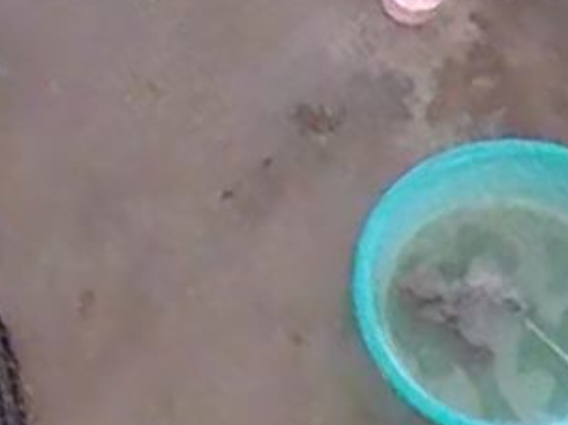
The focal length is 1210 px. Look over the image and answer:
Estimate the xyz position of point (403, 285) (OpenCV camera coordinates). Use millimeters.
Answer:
(146, 90, 1507)

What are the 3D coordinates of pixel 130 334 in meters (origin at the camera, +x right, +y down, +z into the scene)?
(-0.225, 0.179, 1.766)

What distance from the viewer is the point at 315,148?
165.3cm

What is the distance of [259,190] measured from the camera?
167.0 centimetres

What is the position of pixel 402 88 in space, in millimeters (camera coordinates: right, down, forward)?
(157, -166, 1655)

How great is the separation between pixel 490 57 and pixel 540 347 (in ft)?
1.58

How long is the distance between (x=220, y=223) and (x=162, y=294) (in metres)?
0.14

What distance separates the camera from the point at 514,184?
1512 mm

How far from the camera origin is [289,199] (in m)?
1.67

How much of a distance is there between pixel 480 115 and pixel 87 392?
27.26 inches

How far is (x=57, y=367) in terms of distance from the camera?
1.77m

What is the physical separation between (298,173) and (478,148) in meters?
0.26

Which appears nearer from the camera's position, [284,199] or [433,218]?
[433,218]

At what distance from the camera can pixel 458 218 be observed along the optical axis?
59.74 inches

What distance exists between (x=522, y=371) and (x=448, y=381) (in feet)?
0.30

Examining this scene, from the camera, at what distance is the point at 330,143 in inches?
65.64

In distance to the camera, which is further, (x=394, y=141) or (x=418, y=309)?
(x=394, y=141)

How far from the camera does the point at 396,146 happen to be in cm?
165.8

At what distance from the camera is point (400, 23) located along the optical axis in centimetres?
167.0

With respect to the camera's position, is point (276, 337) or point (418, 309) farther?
point (276, 337)

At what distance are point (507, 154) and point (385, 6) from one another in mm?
272
